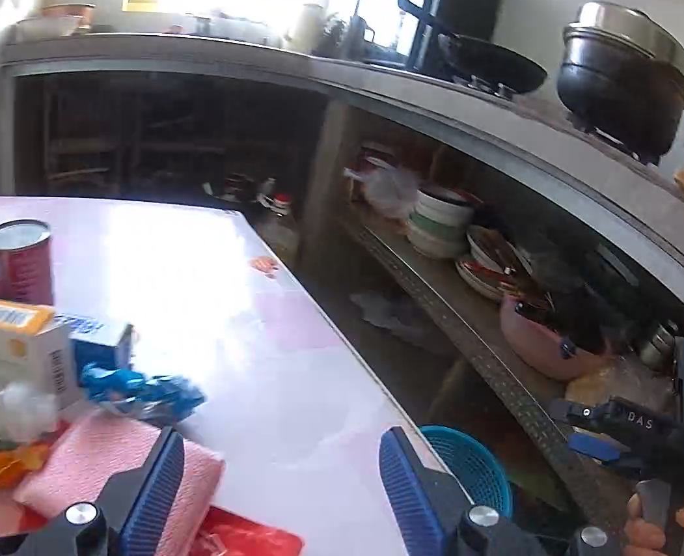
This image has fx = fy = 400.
[request] How far does the spot at (490,127) lie from the point of view of this shot?
[reply] ~593mm
[request] Find the table and give the pixel.
[reply] (277,357)
[request] Judging from the image, how far is the spot at (515,170) from the spot at (531,152)?
[reply] ~79mm
